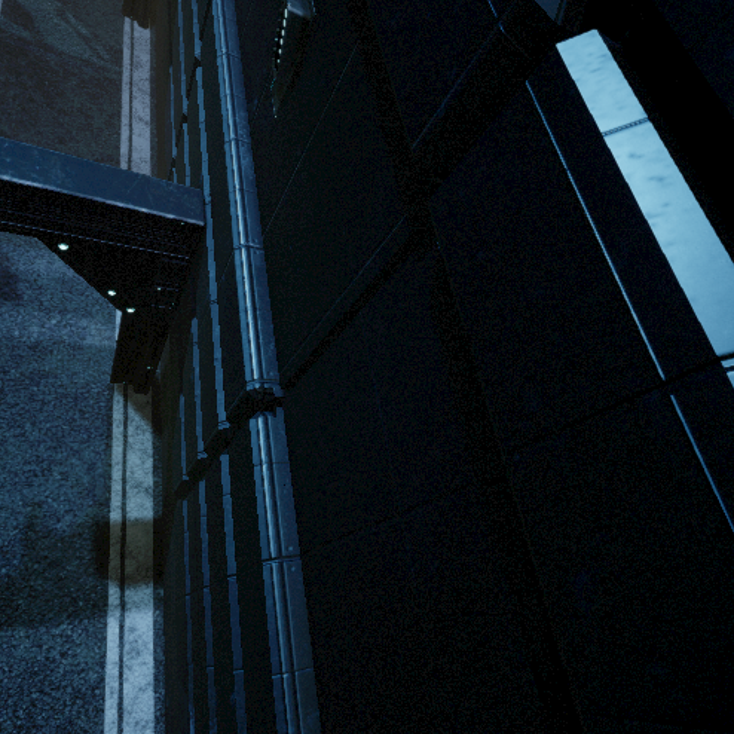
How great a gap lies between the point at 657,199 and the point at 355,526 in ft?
7.15

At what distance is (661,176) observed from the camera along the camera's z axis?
53.4 inches

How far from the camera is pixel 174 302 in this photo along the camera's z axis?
701cm

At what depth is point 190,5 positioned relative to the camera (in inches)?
318

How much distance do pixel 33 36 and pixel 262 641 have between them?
1587cm

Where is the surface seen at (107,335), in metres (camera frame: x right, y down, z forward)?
(-5.38, -0.64, 9.65)

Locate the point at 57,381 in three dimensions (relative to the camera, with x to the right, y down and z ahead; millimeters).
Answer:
(-5882, 284, 8729)

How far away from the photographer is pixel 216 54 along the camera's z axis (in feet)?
20.1

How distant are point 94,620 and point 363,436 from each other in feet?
23.9

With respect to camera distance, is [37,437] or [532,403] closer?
[532,403]

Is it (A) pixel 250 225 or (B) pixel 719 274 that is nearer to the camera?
(B) pixel 719 274

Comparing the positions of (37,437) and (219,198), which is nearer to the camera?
(219,198)

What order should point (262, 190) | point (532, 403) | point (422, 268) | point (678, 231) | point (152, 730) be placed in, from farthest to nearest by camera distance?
1. point (152, 730)
2. point (262, 190)
3. point (422, 268)
4. point (532, 403)
5. point (678, 231)

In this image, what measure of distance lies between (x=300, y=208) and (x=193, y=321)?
303 cm

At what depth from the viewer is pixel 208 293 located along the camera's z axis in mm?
5567

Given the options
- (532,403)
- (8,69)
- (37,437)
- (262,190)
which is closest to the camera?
(532,403)

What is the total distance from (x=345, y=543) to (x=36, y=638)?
7.03 m

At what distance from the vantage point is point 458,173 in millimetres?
1981

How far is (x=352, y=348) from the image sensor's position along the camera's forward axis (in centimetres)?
300

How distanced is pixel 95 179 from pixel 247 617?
195 inches

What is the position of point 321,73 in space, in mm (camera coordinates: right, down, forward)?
(-361, -2218, 3785)

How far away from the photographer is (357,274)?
3040 millimetres

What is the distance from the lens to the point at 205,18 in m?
6.99
